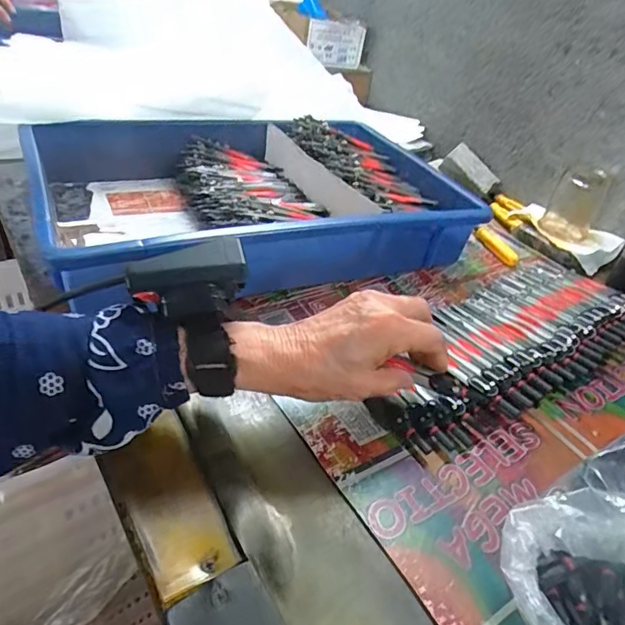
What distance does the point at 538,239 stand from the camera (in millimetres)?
603

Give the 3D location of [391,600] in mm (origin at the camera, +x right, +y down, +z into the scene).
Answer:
(43, 155, 261)

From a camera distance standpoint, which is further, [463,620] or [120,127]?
[120,127]

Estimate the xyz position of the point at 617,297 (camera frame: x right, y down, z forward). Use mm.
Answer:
(316, -16, 503)

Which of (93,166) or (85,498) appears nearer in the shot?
(85,498)

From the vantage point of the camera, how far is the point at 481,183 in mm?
686

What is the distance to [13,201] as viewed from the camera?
0.53 metres

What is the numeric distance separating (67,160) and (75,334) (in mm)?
360

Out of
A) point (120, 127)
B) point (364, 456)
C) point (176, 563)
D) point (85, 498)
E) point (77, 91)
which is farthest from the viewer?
point (77, 91)

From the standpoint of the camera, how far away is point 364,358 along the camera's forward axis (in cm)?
29.2

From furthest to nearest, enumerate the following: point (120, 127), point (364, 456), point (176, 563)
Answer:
point (120, 127) > point (364, 456) > point (176, 563)

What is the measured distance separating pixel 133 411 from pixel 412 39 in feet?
2.50

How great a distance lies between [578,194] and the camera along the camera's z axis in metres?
0.60

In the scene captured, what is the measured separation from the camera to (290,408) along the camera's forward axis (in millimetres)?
349

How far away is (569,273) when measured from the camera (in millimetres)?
545

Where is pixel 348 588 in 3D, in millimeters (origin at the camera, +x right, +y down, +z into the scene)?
(20, 150, 263)

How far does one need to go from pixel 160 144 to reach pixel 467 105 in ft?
1.47

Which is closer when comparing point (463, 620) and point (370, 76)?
point (463, 620)

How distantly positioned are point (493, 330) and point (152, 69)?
2.222ft

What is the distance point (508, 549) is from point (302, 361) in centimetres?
15.2

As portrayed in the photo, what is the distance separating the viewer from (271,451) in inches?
12.74

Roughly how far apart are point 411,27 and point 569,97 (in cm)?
29.9

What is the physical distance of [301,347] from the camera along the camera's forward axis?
29.2 cm
